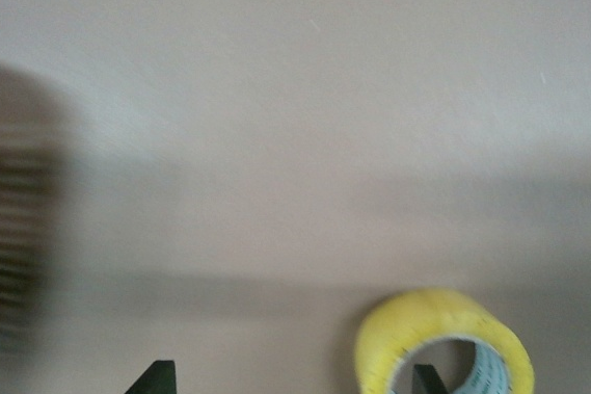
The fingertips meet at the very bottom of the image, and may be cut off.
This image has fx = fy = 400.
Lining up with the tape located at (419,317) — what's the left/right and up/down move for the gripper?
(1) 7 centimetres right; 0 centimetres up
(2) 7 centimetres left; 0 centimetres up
1
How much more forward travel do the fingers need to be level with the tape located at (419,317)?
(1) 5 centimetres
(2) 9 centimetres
2
